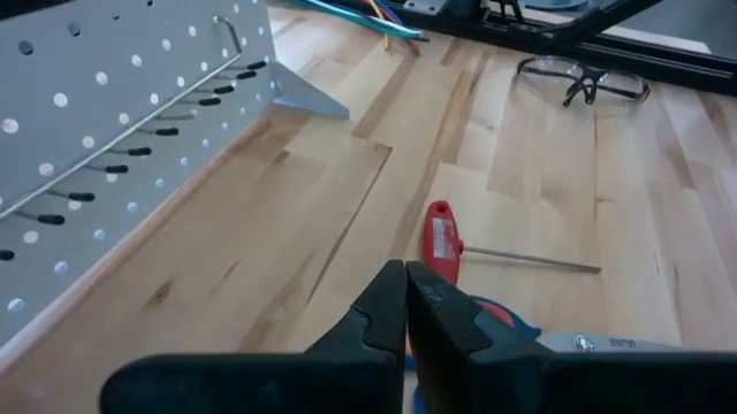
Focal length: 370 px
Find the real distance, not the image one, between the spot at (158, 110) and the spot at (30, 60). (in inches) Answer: 2.8 in
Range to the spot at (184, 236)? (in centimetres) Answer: 25.5 cm
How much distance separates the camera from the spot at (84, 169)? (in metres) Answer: 0.208 m
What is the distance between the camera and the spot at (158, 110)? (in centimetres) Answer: 24.2 cm
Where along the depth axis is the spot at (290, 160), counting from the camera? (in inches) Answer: 12.5 in
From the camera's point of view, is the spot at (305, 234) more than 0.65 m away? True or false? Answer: False
